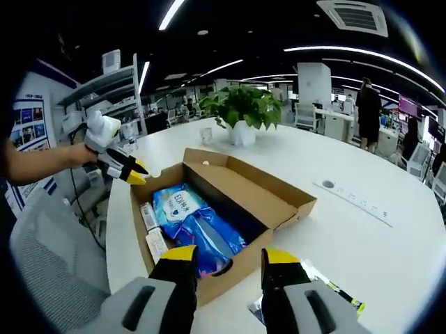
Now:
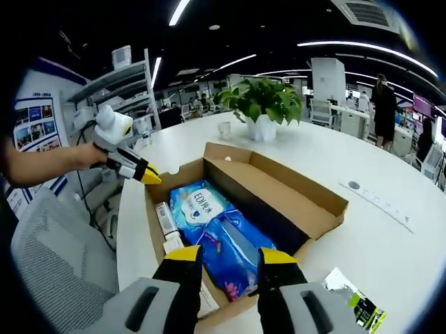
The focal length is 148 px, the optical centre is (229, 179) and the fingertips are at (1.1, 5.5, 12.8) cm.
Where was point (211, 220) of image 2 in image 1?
[187, 216]
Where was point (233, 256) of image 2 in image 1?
[204, 246]
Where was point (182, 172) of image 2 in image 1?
[164, 176]
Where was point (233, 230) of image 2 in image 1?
[205, 225]
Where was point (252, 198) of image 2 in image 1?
[223, 197]
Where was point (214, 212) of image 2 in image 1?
[190, 210]
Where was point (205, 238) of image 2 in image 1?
[182, 232]
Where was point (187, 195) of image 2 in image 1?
[168, 197]
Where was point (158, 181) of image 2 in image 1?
[143, 182]
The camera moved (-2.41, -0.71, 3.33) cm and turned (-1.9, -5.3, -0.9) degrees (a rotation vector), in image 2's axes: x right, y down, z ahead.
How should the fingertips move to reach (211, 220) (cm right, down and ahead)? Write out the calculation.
In image 1: (187, 216)
Lens distortion: too large to triangulate
Depth ≈ 22.7 cm
Right of the camera ≈ -2.8 cm
Down from the camera ≈ 6.5 cm
From the fingertips = (right, down, depth) − fingertips = (-2.8, 6.5, 22.7) − (1.1, 5.5, 12.8) = (-3.9, 1.0, 9.9) cm
Would the fingertips close on that exact spot? no
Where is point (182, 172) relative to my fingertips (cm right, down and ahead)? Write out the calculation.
In image 1: (164, 176)
Lens distortion: small
With the camera's turn undone = (164, 176) rotated by (1.9, 5.3, 0.9) degrees = (180, 170)
Parallax in x = 180 − 182 = -2 px, too small to triangulate
Depth ≈ 33.1 cm
Right of the camera ≈ -10.8 cm
Down from the camera ≈ -1.5 cm
From the fingertips = (right, down, depth) − fingertips = (-10.8, -1.5, 33.1) − (1.1, 5.5, 12.8) = (-11.9, -7.0, 20.3) cm
Would the fingertips close on that exact spot? no
